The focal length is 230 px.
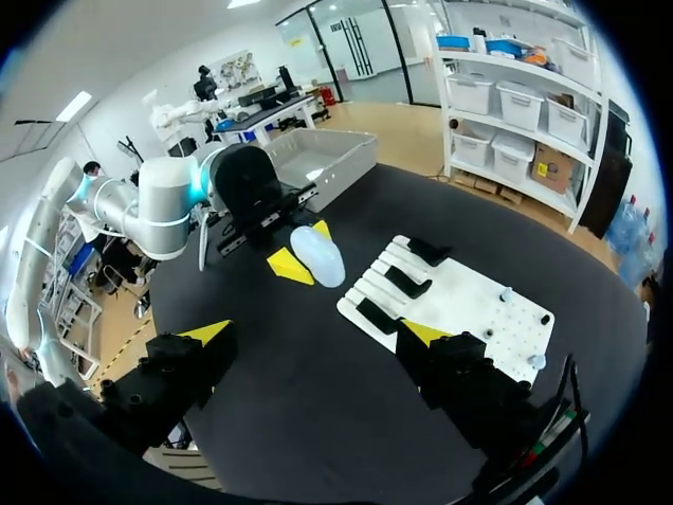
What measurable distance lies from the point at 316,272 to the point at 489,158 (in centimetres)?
172.8

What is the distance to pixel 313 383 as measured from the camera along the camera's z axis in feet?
0.819

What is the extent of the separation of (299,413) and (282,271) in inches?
7.44

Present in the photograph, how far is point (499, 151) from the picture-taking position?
42.07 inches

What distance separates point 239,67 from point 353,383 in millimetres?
4665

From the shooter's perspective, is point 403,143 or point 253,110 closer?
point 253,110

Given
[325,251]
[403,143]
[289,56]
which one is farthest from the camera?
[289,56]

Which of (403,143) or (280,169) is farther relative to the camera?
(403,143)

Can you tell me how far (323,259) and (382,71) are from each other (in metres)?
3.993

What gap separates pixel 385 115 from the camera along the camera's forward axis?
107.39 inches

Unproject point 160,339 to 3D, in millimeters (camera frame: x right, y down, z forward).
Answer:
(-67, 34, 61)

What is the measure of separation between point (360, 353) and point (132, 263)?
2.445 m

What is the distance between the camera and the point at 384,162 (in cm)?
192.6

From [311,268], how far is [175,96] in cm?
404.7

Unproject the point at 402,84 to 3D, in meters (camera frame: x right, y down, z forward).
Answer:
(1.104, -2.662, 2.710)

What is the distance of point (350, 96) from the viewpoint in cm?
353.9

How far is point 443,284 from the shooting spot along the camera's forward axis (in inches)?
11.13

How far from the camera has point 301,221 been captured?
0.233 metres

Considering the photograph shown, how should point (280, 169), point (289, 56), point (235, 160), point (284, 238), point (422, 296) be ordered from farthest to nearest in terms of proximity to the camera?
point (289, 56) → point (280, 169) → point (422, 296) → point (284, 238) → point (235, 160)

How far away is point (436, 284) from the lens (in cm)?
28.7

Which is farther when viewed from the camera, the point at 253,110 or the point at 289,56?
the point at 289,56

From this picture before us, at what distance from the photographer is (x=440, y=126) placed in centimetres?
216.8

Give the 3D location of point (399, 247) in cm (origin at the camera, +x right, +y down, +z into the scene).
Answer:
(9.9, -0.8, 34.3)
